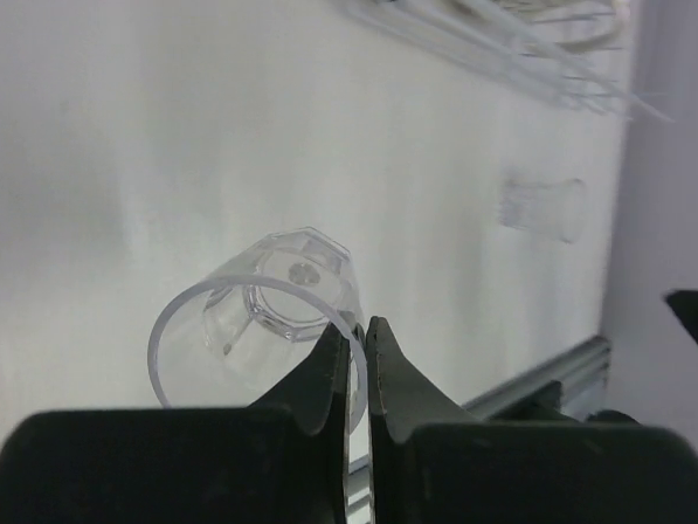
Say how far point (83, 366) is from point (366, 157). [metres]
About 0.230 metres
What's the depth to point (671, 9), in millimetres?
About 687 millimetres
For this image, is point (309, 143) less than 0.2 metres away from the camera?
No
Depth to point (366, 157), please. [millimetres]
About 346 millimetres
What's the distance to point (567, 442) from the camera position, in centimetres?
About 3.2 centimetres
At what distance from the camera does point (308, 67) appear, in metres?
About 0.300 metres
